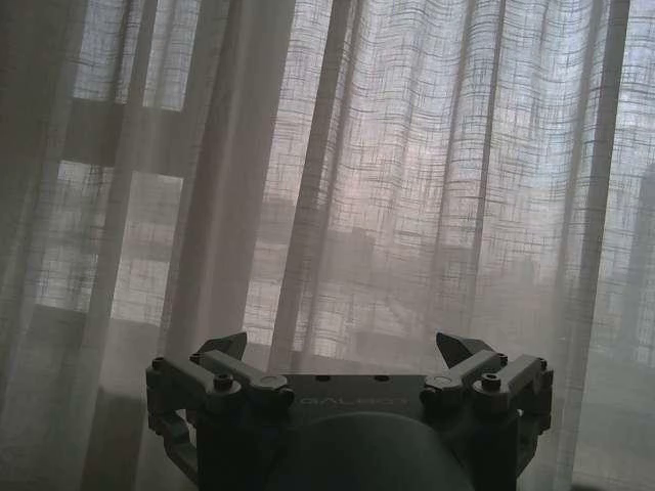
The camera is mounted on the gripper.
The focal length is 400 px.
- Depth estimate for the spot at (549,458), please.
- 0.56 m
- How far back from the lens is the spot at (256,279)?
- 0.63 m
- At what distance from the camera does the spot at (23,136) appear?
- 0.64 m
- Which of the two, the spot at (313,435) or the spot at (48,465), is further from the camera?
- the spot at (48,465)
